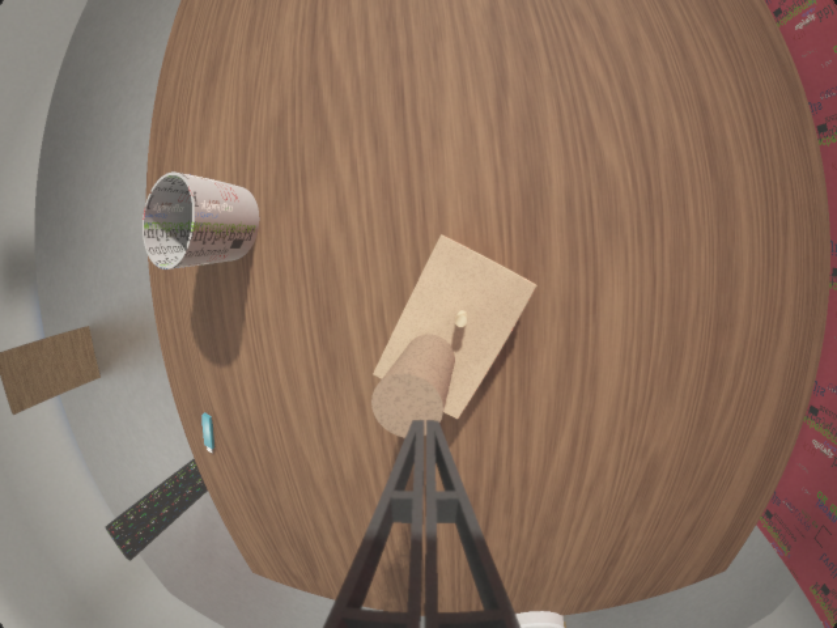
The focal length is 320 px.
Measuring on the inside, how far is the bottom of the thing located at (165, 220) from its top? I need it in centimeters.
5.9
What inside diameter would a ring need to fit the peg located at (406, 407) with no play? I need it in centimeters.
2.7
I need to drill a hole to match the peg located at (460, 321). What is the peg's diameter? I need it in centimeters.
0.6
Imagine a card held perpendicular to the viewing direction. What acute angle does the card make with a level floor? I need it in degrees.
15
